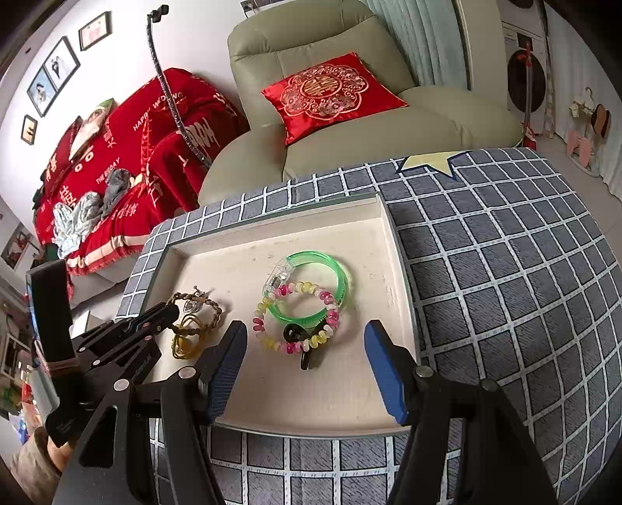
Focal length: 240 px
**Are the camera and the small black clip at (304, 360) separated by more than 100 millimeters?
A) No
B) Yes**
B

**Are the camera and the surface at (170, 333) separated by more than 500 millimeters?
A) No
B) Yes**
A

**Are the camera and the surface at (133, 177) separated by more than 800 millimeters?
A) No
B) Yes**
B

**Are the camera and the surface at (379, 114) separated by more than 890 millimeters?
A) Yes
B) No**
B

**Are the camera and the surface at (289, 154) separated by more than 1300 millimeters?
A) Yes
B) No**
B

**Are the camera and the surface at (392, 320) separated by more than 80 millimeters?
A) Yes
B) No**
A

